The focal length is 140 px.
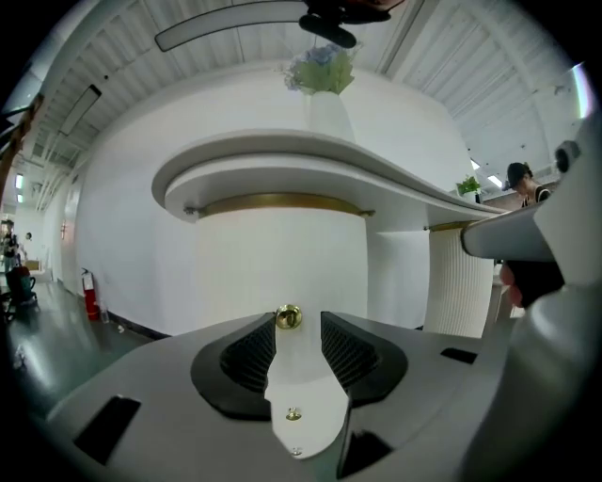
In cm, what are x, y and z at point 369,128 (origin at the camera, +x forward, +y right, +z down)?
(77.8, 46.7, -78.5)

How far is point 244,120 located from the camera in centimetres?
70.2

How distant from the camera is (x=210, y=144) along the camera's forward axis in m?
0.089

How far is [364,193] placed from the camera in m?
0.163

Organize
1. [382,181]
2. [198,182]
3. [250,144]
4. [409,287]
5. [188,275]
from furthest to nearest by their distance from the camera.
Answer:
[409,287], [188,275], [382,181], [198,182], [250,144]

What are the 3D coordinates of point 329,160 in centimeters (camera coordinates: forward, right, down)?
(12.0, 2.6, -7.5)

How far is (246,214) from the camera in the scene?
0.475 feet

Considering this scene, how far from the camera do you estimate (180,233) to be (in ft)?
2.002

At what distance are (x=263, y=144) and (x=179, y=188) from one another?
4.64 inches

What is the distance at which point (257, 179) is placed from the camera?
0.412ft

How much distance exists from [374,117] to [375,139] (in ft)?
0.828

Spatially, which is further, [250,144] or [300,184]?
[300,184]

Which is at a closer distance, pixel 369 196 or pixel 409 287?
pixel 369 196

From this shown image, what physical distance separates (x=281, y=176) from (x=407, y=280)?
939mm

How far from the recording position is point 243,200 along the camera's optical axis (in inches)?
5.96

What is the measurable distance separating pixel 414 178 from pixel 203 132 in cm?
112.8

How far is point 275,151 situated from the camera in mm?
107
